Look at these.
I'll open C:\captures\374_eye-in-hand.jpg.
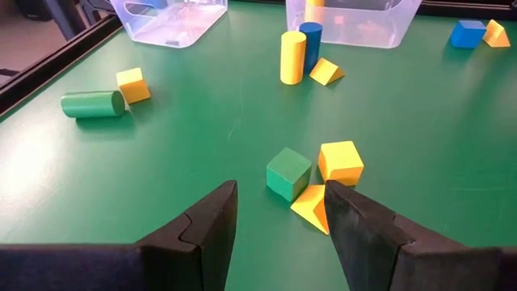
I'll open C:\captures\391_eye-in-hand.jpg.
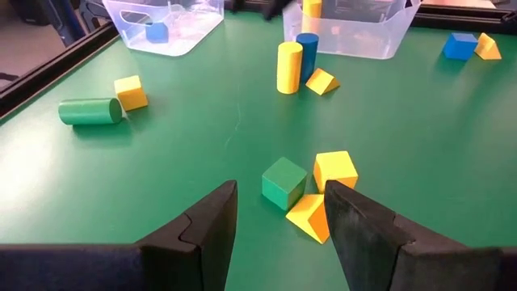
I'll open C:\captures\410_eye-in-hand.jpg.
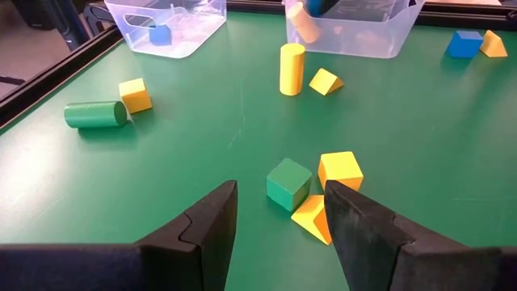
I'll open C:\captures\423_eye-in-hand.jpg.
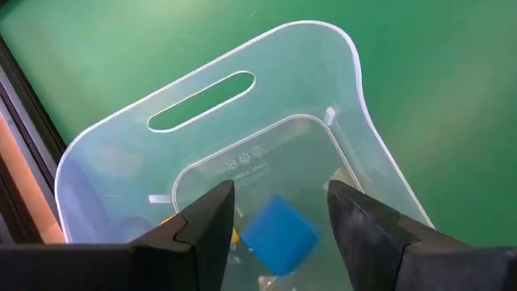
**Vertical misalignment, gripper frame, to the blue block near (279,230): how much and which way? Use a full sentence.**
The gripper-frame vertical offset from the gripper line to the blue block near (279,230) comes out to 1.5 inches down.

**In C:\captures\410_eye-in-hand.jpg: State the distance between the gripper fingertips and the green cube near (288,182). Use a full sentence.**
The green cube near (288,182) lies roughly 4.6 inches from the fingertips.

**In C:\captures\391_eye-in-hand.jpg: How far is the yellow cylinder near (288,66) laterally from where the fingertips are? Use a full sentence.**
Compared with the fingertips, the yellow cylinder near (288,66) sits off to the side by 1.0 inches to the right.

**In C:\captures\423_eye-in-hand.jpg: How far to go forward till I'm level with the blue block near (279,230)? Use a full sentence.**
Along the gripper's pointing direction, the blue block near (279,230) lies ahead of the fingertips by 1.0 inches.

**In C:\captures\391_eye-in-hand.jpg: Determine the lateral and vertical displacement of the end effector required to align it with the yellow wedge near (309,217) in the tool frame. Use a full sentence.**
The horizontal and vertical correction to target the yellow wedge near (309,217) is 1.2 inches to the right and 2.8 inches down.

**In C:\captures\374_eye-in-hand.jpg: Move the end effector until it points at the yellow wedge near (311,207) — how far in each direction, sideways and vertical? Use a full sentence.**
For a straight-on approach to the yellow wedge near (311,207), shift the end effector 1.3 inches to the right and 2.5 inches down.

